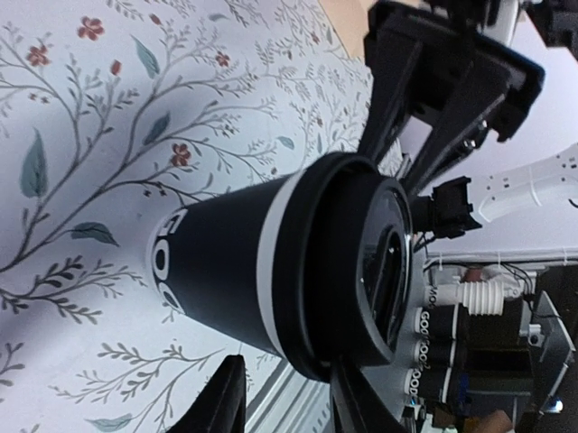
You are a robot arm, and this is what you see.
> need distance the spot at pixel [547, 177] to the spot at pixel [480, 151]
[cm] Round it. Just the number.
31
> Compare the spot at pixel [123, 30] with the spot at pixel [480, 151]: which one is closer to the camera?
spot at pixel [123, 30]
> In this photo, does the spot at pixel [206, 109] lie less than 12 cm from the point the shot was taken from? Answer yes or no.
no
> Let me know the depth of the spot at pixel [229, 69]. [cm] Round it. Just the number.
22
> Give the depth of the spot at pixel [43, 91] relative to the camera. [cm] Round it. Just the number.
11
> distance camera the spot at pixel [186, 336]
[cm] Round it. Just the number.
17
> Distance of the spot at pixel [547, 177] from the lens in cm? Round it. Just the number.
30
